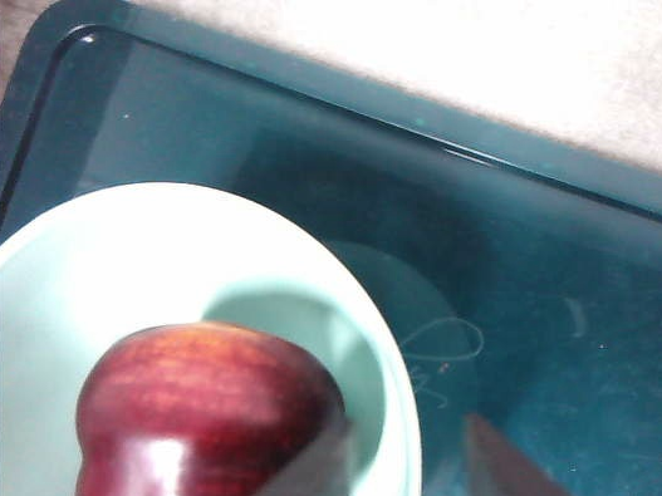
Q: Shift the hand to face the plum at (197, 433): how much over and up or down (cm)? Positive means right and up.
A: [-4.4, 0.4]
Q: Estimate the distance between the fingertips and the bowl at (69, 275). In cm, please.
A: 9.2
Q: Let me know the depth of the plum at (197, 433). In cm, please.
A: 11.7
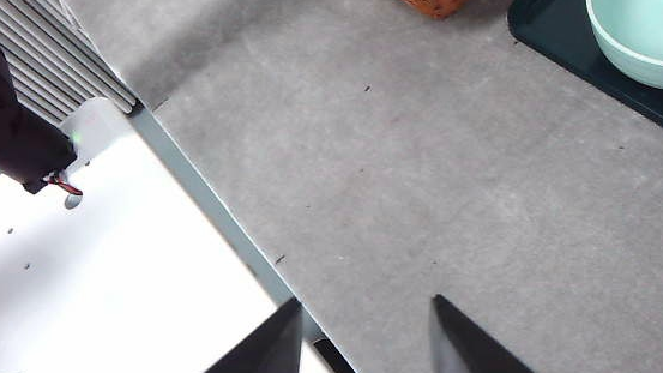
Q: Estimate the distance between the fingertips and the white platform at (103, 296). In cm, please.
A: 37.7
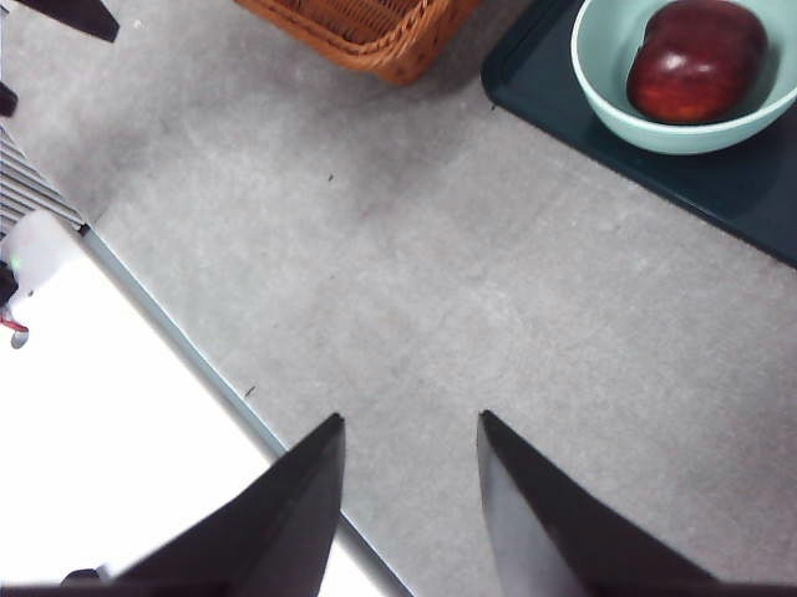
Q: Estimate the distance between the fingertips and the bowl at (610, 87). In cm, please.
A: 27.8
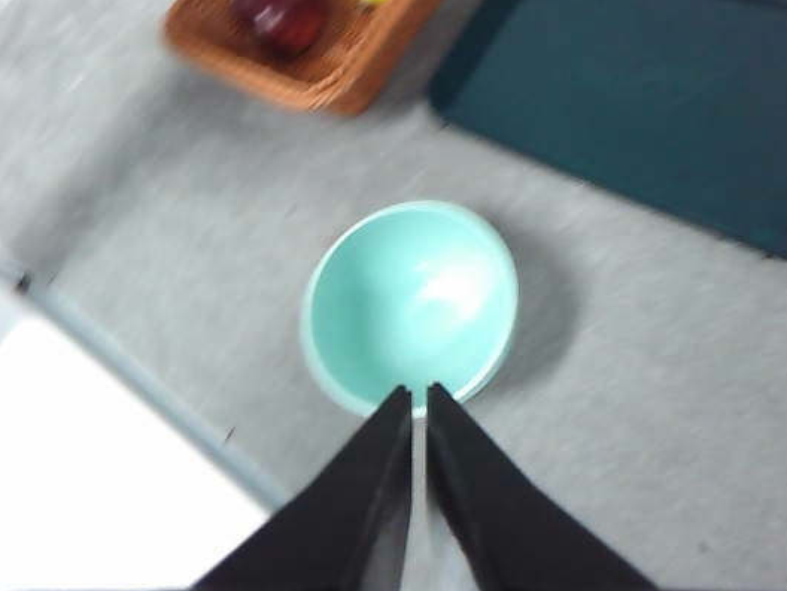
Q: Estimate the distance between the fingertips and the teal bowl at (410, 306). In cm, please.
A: 28.8
